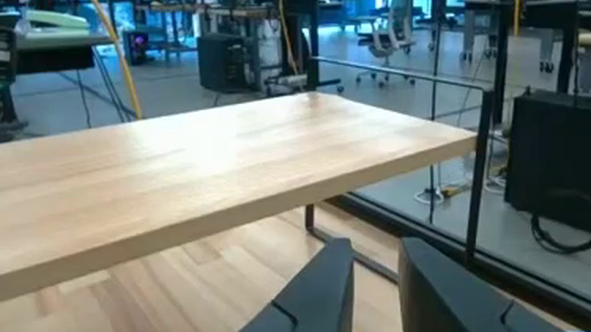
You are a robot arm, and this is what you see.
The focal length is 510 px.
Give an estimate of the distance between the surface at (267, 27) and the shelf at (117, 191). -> 3.8 m
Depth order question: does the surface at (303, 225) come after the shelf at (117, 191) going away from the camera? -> Yes
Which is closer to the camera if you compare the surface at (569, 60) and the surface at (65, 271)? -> The surface at (65, 271)
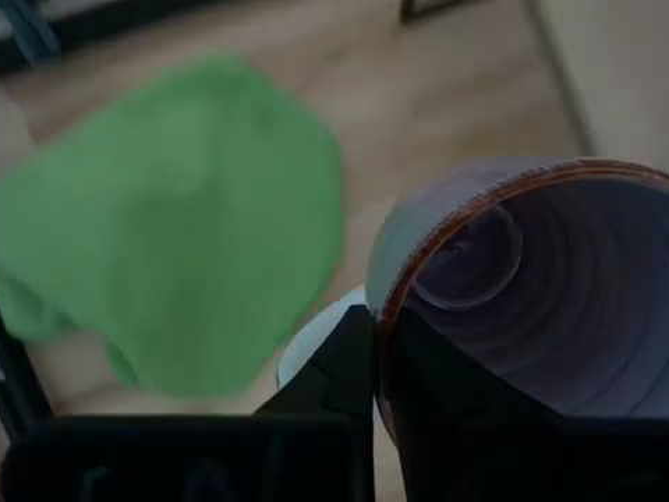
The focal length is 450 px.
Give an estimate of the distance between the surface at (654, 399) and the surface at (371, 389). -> 0.1 m
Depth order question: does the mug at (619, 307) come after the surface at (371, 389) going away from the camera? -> Yes
